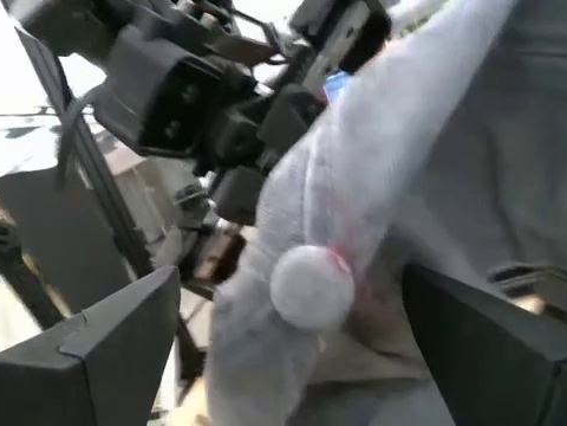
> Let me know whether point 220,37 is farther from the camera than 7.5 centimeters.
Yes.
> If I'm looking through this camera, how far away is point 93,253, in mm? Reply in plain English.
From the viewpoint of this photo, point 93,253 is 2703 millimeters away.
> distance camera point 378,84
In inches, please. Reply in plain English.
In this image, the depth of point 378,84 is roughly 3.5 inches.
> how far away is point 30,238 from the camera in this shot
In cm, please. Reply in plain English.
Measured from the camera, point 30,238 is 229.6 centimeters away.
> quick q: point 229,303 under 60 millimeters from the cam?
No.
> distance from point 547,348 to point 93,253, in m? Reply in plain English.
The Euclidean distance from point 547,348 to point 93,253 measures 3.021 meters.
